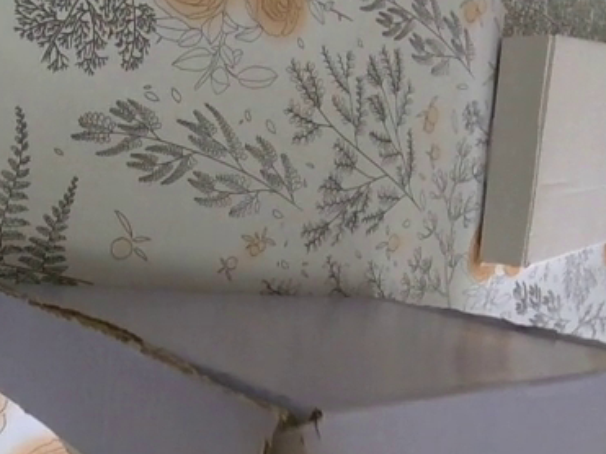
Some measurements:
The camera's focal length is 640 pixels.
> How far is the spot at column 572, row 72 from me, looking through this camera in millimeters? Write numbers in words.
three hundred seventy-eight millimetres
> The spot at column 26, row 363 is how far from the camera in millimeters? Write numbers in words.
one hundred sixty-three millimetres
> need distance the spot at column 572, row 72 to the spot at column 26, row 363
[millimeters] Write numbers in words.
three hundred thirty-four millimetres
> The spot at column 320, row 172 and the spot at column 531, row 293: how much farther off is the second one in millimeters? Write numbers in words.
one hundred seventy-eight millimetres
